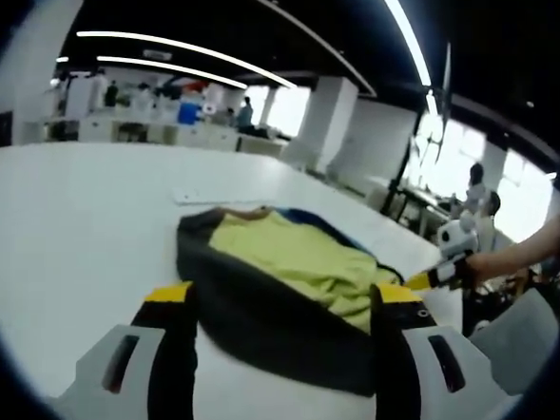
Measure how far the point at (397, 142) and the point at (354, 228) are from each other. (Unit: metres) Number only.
4.3
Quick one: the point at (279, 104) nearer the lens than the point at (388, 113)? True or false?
false
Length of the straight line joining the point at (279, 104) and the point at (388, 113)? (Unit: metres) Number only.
3.0
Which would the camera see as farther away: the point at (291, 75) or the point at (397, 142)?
point at (291, 75)
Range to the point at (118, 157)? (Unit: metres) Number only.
0.5
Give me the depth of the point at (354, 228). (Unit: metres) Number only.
0.5
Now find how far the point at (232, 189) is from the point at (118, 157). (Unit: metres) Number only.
0.4
